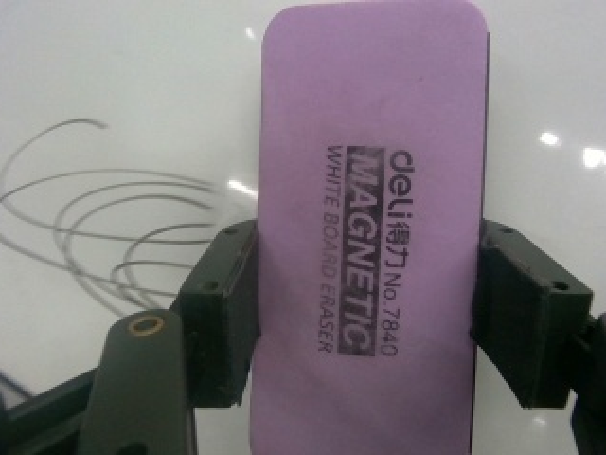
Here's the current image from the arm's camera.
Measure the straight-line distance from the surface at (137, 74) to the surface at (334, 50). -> 3.5 in
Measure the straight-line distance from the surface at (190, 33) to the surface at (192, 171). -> 1.8 in
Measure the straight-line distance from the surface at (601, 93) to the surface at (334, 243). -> 3.3 in
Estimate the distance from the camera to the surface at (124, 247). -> 5.7 in
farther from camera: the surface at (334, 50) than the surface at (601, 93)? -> no
